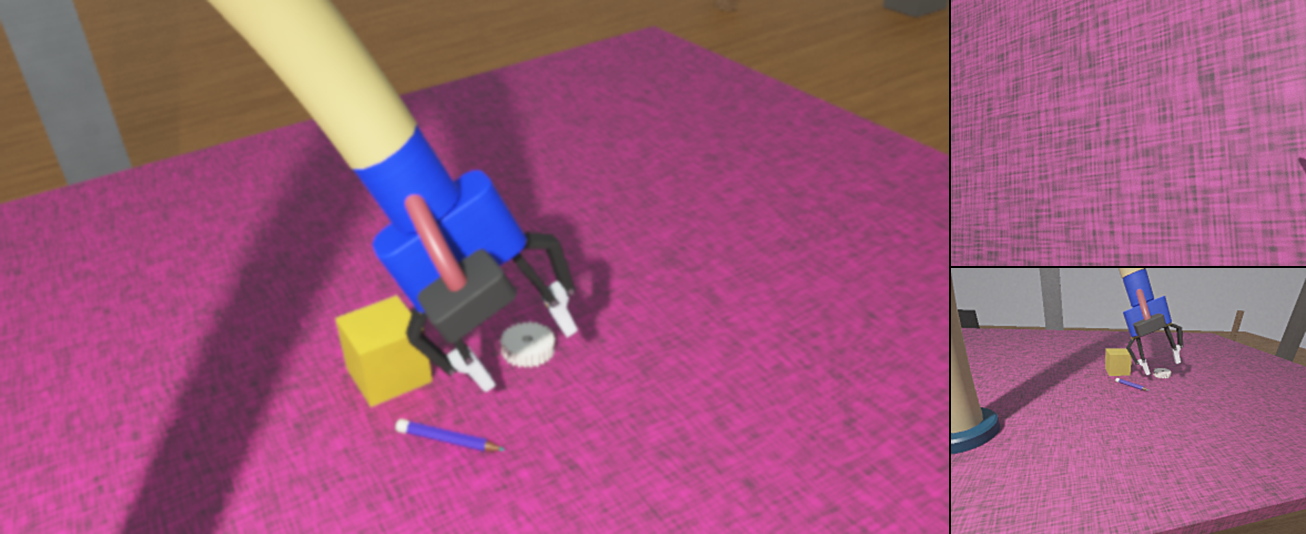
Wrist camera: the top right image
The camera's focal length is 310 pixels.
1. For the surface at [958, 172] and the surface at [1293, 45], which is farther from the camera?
Looks like the surface at [958, 172].
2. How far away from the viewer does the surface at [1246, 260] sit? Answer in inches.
Its depth is about 4.4 inches.
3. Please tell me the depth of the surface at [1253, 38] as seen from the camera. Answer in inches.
That's 5.0 inches.
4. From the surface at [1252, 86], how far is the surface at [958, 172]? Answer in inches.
Just about 7.4 inches.
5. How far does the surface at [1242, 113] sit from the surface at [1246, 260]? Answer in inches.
Roughly 2.3 inches in a straight line.
